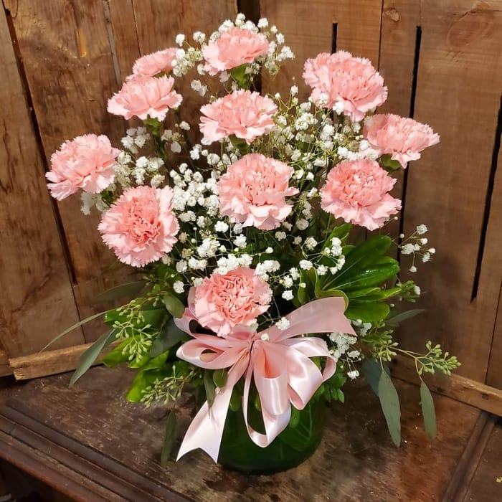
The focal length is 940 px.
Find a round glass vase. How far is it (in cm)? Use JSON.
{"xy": [280, 447], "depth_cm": 88.4}
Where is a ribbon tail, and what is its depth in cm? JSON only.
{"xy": [208, 426], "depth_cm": 83.8}
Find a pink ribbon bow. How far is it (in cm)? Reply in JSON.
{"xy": [266, 368], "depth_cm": 82.4}
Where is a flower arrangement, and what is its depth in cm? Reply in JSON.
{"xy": [254, 233], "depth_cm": 81.2}
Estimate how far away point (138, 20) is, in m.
0.905
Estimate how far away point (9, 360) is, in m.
1.036
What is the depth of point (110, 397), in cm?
101.7
